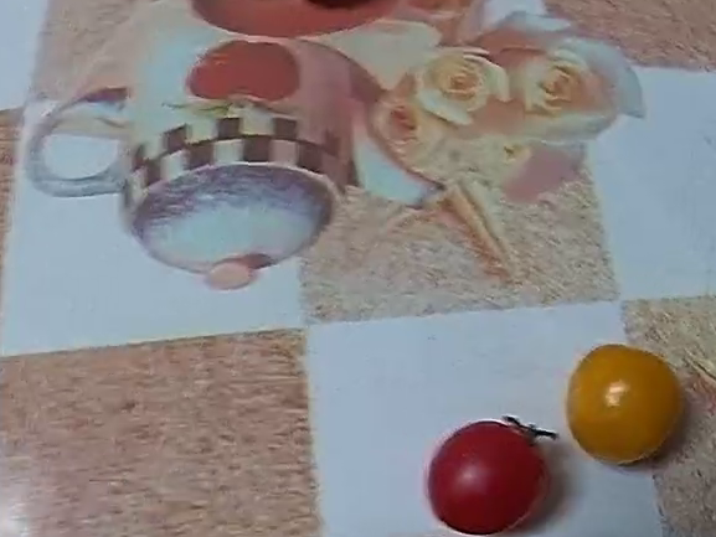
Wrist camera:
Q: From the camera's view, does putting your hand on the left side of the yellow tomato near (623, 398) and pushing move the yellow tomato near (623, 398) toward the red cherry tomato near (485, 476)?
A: no
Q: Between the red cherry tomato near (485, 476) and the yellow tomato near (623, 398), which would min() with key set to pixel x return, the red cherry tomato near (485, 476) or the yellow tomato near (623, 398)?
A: the red cherry tomato
